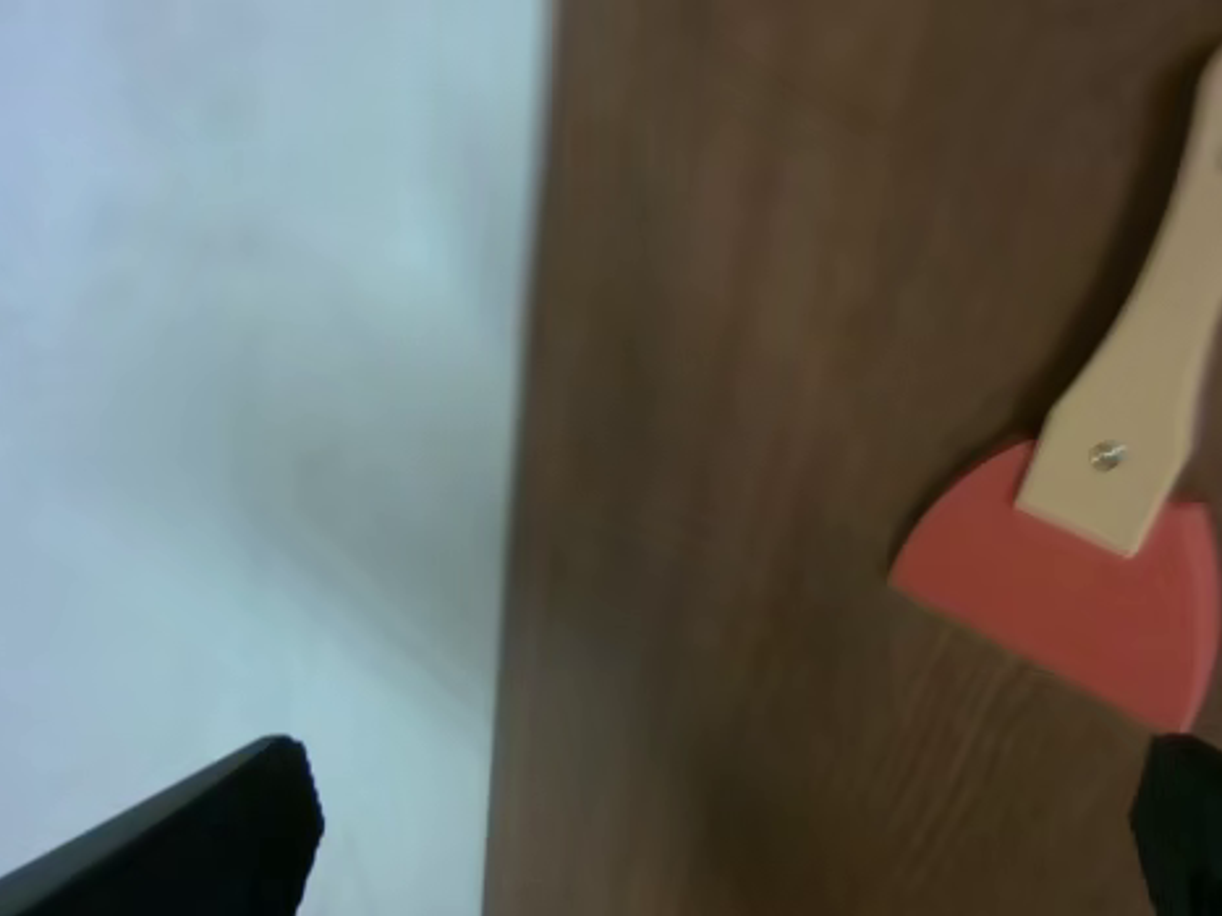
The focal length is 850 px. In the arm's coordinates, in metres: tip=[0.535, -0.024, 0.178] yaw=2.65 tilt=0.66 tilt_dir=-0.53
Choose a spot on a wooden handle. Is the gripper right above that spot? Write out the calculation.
Wooden handle: at (1118, 440)
Going straight down, the gripper lands at: (1118, 399)
Error right in the image ≈ 0.001 m
Error up in the image ≈ -0.011 m
Image right, in the arm's axes = (cos(yaw), sin(yaw)) = (cos(2.65), sin(2.65)) = (-0.882, 0.472)
Image up, in the arm's axes = (-sin(yaw), cos(yaw)) = (-0.472, -0.882)
Move = error right · image right + error up · image up = 0.001 · (-0.882, 0.472) + (-0.011) · (-0.472, -0.882) = (0.004, 0.010) m
Target = tip + move = (0.535, -0.024) + (0.004, 0.010) = (0.539, -0.014) m
Distance to move = √(0.004² + 0.010²) = 0.011 m
Lined up (within 0.02 m)? 0.011 < 0.02, so yes
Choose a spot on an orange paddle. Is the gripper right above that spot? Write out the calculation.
Orange paddle: at (1053, 550)
Going straight down, the gripper lands at: (1118, 399)
Error right in the image ≈ -0.011 m
Error up in the image ≈ -0.049 m
Image right, in the arm's axes = (cos(yaw), sin(yaw)) = (cos(2.65), sin(2.65)) = (-0.882, 0.472)
Image up, in the arm's axes = (-sin(yaw), cos(yaw)) = (-0.472, -0.882)
Move = error right · image right + error up · image up = -0.011 · (-0.882, 0.472) + (-0.049) · (-0.472, -0.882) = (0.033, 0.038) m
Target = tip + move = (0.535, -0.024) + (0.033, 0.038) = (0.568, 0.014) m
Distance to move = √(0.033² + 0.038²) = 0.050 m
Lined up (within 0.02 m)? 0.050 ≥ 0.02, so no
